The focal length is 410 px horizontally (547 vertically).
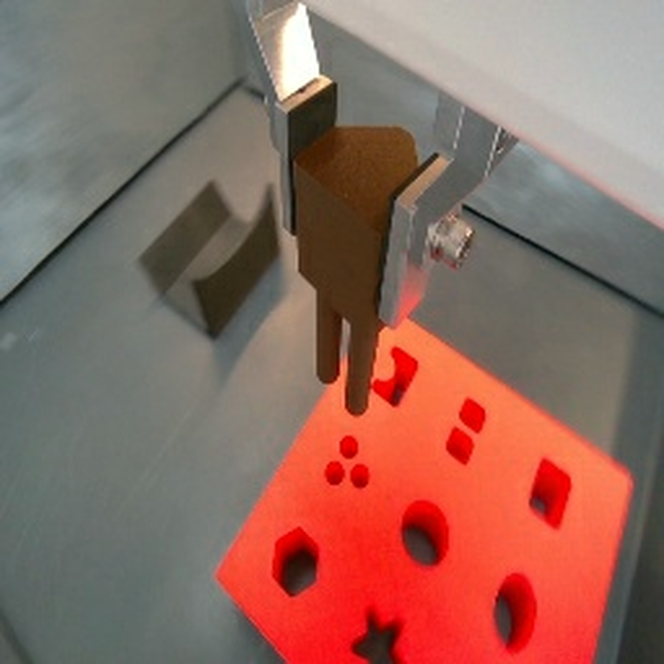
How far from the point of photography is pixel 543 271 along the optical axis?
460mm

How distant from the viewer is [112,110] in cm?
51.8

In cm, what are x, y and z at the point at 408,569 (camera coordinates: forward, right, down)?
(28.7, 6.0, 12.5)

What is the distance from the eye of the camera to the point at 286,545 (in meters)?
0.31

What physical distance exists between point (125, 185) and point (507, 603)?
569mm

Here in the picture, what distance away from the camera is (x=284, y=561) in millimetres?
319

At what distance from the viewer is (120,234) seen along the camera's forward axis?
1.679 ft

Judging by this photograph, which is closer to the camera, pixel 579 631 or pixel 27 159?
pixel 579 631

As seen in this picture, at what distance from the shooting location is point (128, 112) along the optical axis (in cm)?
53.3

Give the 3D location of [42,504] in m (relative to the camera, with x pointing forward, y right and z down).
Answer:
(0.365, -0.256, 0.116)

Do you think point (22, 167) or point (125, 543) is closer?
point (125, 543)

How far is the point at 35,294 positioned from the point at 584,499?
57.9cm

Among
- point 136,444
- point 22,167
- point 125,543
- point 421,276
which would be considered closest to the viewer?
point 421,276

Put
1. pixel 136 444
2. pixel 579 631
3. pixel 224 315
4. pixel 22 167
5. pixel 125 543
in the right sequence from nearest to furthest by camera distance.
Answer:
1. pixel 579 631
2. pixel 125 543
3. pixel 136 444
4. pixel 224 315
5. pixel 22 167

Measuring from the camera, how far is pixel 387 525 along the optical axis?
0.30 metres

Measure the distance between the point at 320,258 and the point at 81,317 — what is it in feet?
1.37

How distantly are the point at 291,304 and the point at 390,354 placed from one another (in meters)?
0.14

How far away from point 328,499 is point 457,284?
24.9cm

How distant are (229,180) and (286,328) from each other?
8.08 inches

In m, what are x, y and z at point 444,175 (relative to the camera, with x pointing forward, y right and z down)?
(0.101, 0.030, -0.030)

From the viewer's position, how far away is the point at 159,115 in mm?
565

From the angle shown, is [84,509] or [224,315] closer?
[84,509]

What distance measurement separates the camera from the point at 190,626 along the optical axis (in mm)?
320
